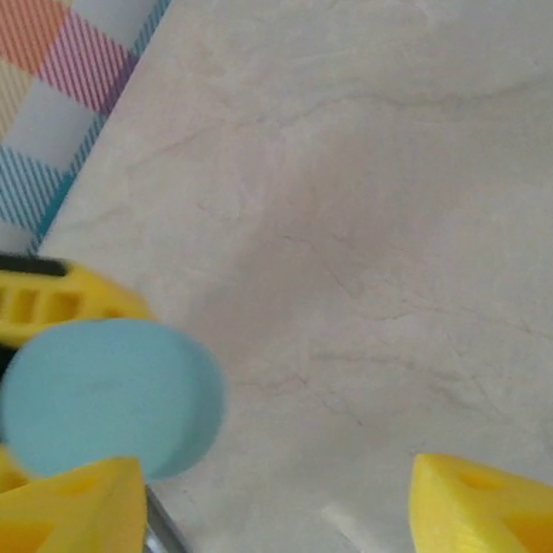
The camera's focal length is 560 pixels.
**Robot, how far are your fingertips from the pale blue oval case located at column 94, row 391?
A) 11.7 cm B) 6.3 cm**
B)

